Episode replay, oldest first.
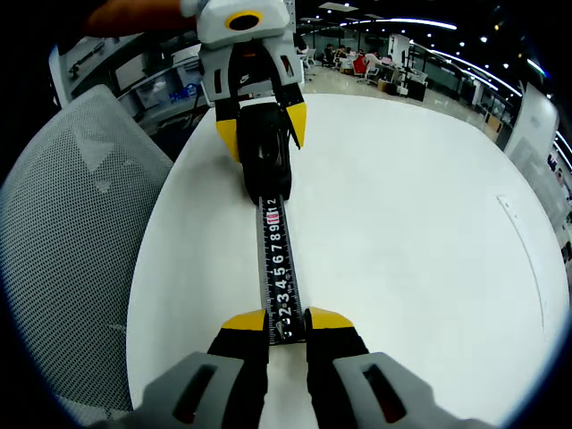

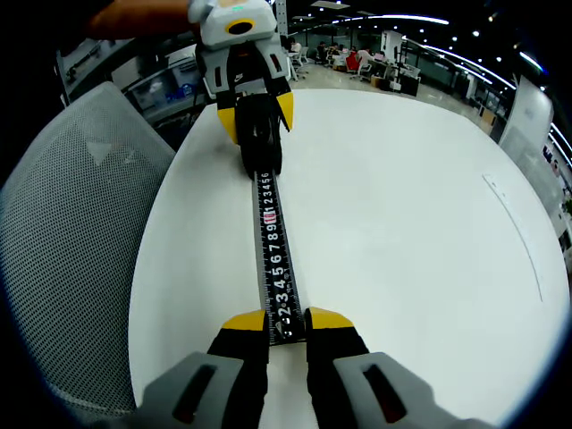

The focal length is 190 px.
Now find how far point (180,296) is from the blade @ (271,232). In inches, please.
3.9
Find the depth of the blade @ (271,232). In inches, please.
6.2
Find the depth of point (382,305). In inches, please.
4.9
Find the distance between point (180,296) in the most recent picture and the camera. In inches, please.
5.3
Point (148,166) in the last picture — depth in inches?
9.1
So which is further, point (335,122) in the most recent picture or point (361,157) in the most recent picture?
point (335,122) in the most recent picture
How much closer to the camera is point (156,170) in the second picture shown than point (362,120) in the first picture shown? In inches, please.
3.1
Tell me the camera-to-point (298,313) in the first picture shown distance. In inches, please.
4.6
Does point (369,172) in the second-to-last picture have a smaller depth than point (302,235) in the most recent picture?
no
